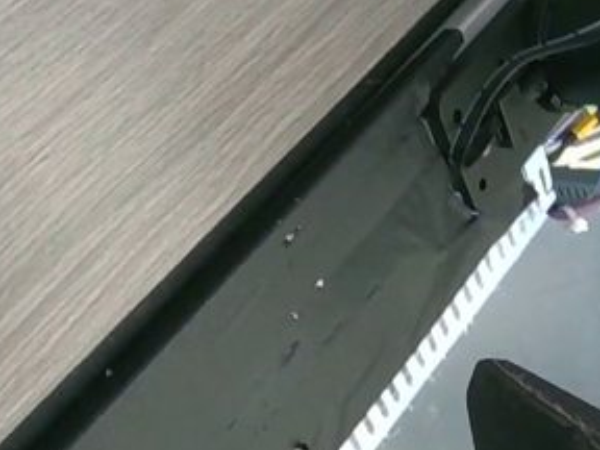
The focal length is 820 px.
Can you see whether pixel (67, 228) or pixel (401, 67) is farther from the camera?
pixel (401, 67)
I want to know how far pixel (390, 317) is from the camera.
37.7 cm
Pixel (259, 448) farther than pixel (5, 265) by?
8.2 cm
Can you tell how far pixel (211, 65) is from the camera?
29.1 cm
